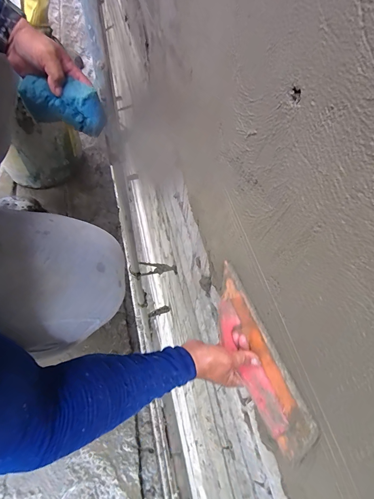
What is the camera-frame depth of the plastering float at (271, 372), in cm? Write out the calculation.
Edge pixels: (224, 261), (317, 438)
Real size parallel to the image plane ≈ 37.2 cm
Size in the image = √((317 - 224)² + (438 - 261)²) = 200 px
Focal length ≈ 300 px
Depth = focal length × real size / size in the image = 300 × 37.2 / 200 = 55.8 cm
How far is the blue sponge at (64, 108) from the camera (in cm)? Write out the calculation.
Edge pixels: (18, 91), (105, 114)
Real size parallel to the image plane ≈ 15.7 cm
Size in the image = √((105 - 18)² + (114 - 91)²) = 90 px
Depth = focal length × real size / size in the image = 300 × 15.7 / 90 = 52.3 cm
